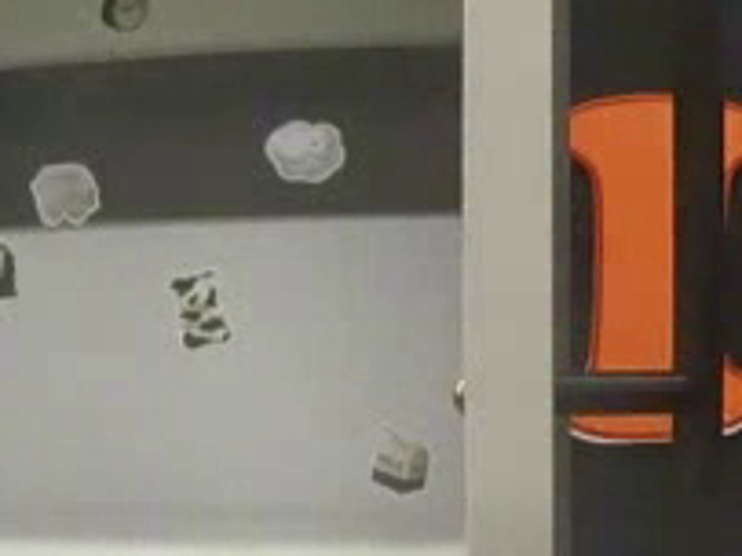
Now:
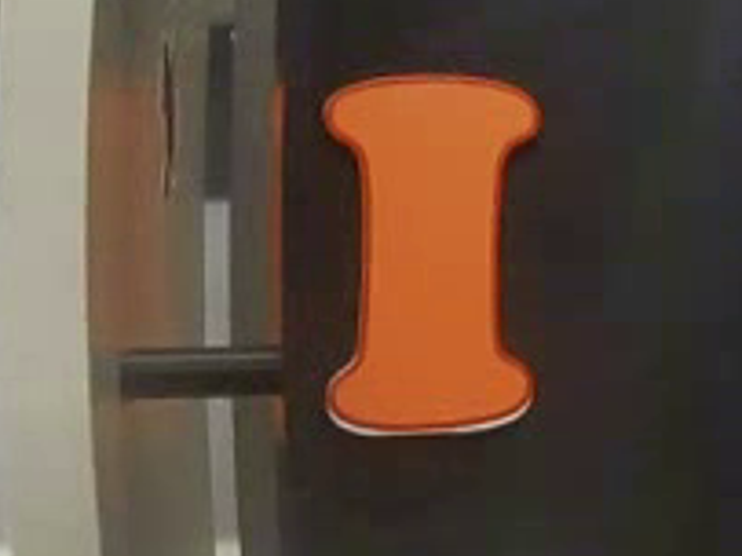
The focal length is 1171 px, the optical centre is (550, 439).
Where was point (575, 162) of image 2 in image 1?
out of view
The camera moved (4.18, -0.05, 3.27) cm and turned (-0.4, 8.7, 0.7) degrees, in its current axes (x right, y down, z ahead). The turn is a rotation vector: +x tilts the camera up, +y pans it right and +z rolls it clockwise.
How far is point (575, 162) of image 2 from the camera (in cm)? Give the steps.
In image 1: out of view, so can't triangulate
Depth by eye: about 84.7 cm
